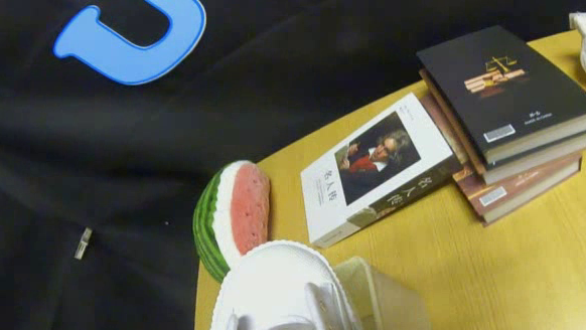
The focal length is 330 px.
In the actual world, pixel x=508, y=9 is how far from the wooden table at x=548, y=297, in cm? 65.7 centimeters
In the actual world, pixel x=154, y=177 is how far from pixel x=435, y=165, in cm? 73.7 centimeters
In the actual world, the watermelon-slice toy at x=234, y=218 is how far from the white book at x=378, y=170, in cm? 24.5 centimeters
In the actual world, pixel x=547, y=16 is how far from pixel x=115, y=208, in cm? 129.4 centimeters
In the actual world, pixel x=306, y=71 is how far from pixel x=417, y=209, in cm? 41.7 centimeters
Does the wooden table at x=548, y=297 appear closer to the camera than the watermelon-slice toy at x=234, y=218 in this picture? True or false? true
